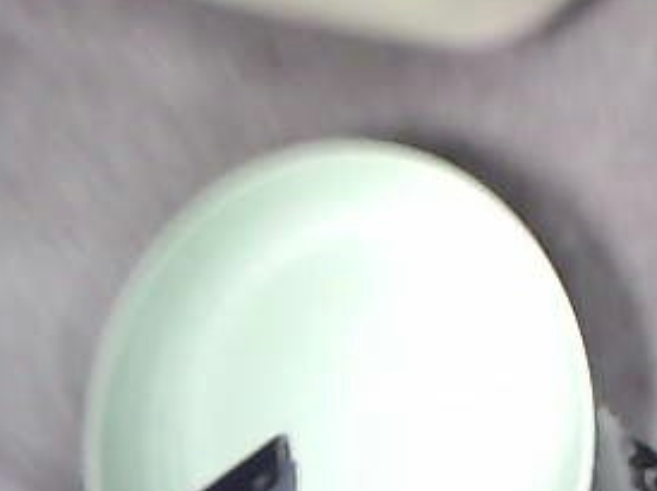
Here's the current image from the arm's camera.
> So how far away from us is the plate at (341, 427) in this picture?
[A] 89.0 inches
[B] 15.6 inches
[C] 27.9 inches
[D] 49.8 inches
[B] 15.6 inches
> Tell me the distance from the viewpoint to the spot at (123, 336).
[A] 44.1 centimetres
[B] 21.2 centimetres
[A] 44.1 centimetres
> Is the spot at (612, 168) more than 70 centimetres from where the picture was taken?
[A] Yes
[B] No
[B] No
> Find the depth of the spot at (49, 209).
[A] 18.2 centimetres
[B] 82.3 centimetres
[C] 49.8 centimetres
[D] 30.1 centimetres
[C] 49.8 centimetres
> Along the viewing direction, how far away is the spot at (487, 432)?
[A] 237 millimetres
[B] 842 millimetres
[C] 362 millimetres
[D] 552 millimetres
[C] 362 millimetres
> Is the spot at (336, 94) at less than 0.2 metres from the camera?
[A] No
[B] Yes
[A] No
